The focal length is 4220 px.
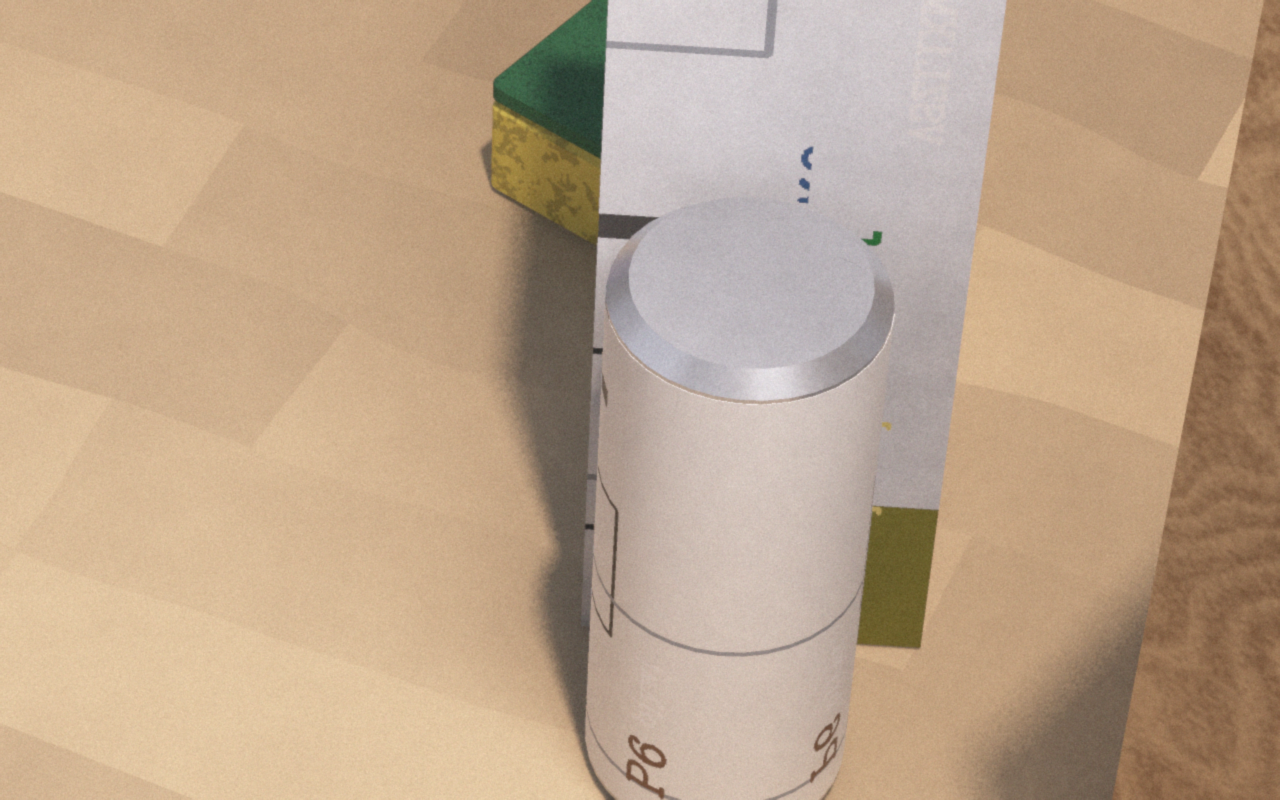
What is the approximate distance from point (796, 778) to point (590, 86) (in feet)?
0.631

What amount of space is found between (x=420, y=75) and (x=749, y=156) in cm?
23.2

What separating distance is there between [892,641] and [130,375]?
182 millimetres

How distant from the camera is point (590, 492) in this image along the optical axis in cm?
85.8

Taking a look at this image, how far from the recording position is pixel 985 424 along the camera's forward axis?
93.4 centimetres

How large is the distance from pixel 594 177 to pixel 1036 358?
108 mm

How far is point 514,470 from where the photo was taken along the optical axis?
919mm

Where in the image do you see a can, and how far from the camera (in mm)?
[733,501], 774 mm

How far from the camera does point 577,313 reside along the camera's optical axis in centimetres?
95.3

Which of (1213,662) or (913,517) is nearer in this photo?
(1213,662)

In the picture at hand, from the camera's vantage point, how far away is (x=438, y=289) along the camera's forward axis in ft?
3.140

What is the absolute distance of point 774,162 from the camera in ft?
2.593

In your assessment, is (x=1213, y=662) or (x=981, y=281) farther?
(x=981, y=281)

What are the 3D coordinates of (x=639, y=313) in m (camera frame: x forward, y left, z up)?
(0.763, 0.000, 0.016)

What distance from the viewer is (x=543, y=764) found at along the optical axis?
0.862 m

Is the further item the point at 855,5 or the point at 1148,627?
the point at 855,5

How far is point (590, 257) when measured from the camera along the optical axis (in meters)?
0.966

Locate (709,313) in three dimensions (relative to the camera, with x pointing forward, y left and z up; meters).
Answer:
(0.764, -0.013, 0.016)
